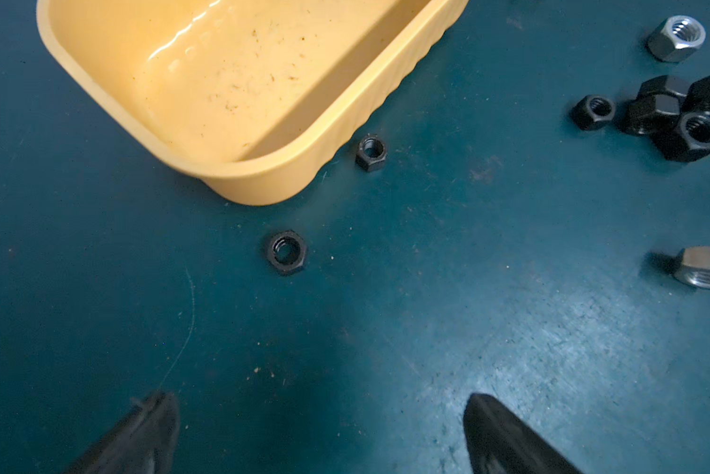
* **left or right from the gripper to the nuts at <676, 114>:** right
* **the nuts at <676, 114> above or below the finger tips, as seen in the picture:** above
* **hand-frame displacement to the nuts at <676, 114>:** right by 7.8 inches; up by 2.5 inches; forward by 4.8 inches
